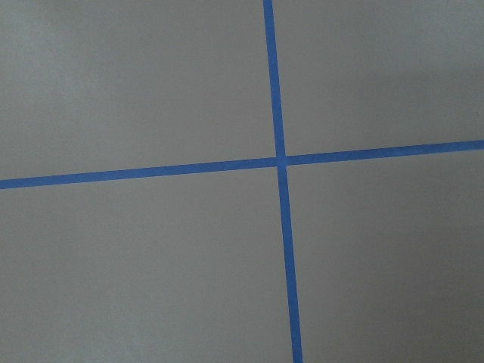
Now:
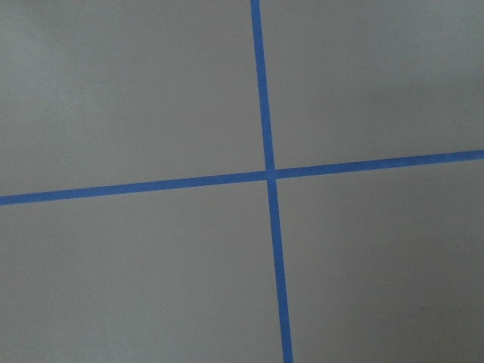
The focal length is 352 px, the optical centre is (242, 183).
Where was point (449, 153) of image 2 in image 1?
[464, 142]
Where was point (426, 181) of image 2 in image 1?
[440, 169]
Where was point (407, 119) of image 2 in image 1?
[422, 106]
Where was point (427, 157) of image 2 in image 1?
[441, 145]
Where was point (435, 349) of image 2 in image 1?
[447, 340]
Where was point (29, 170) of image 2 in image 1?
[33, 154]
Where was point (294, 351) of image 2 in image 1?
[303, 340]
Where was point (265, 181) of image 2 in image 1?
[275, 168]
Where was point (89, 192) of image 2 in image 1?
[95, 177]
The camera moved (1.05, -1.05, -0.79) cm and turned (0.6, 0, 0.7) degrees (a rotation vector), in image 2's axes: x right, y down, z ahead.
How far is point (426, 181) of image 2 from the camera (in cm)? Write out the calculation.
Match in image 1: (440, 169)
Lens distortion: small
Without the rotation = (440, 169) rotated by (-0.6, 0, -0.7) degrees = (440, 170)
Shift in x = 440 - 426 = 14 px
Pixels from centre = 440 - 242 = 198 px
Depth = (focal length * move right - pixels from centre * move ahead) / shift = (352 * 1.05 - 198 * (-0.79)) / 14 = (369.6 - (-156.42)) / 14 = 526.02 / 14 = 37.6 cm
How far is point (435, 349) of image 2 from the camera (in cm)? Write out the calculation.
Match in image 1: (447, 340)
Lens distortion: small
Without the rotation = (447, 340) rotated by (-0.6, 0, -0.7) degrees = (450, 342)
Shift in x = 450 - 435 = 15 px
Pixels from centre = 450 - 242 = 208 px
Depth = (focal length * move right - pixels from centre * move ahead) / shift = (352 * 1.05 - 208 * (-0.79)) / 15 = (369.6 - (-164.32)) / 15 = 533.92 / 15 = 35.6 cm
